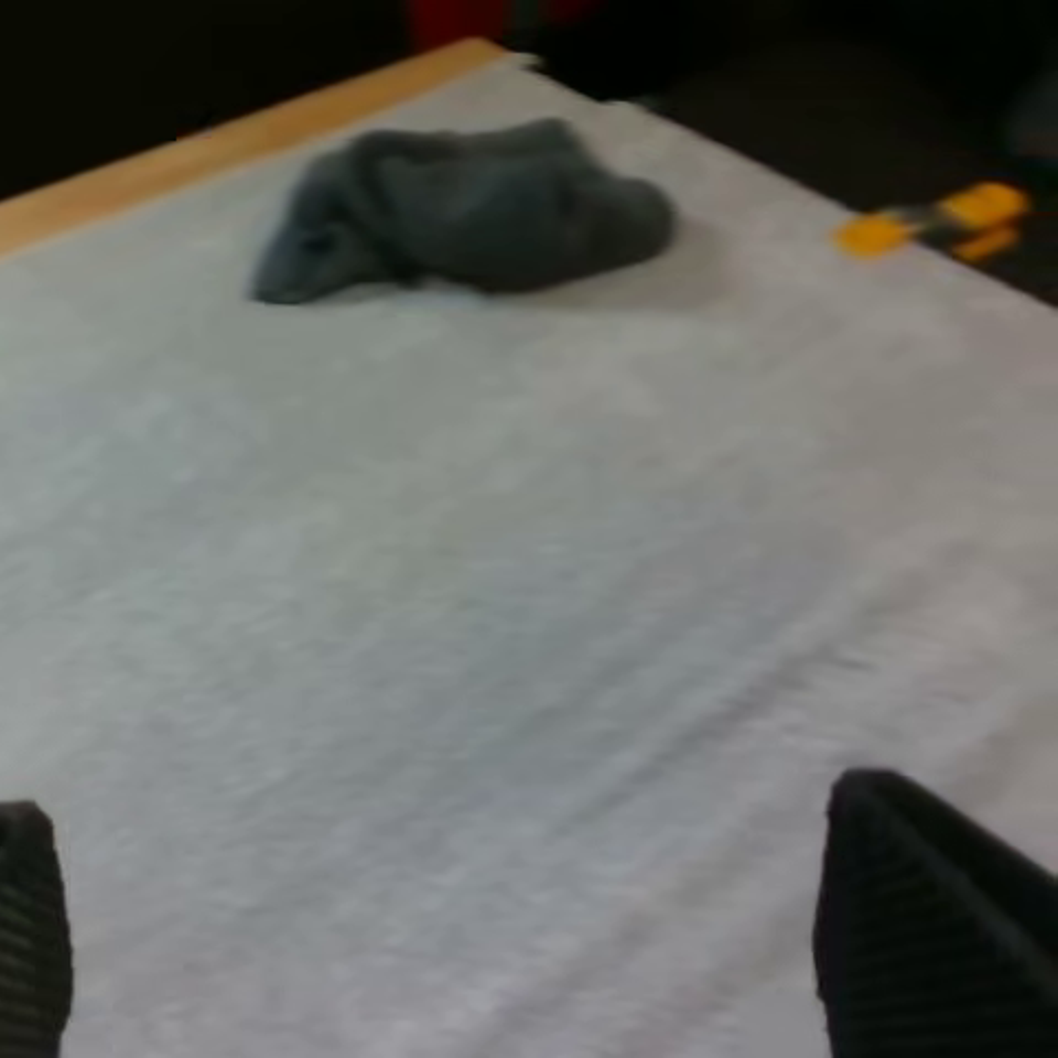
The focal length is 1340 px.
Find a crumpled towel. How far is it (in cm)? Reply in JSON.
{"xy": [463, 201], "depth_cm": 64.8}
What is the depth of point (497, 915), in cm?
43.1
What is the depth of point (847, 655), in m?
0.510
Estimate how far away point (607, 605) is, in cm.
52.8
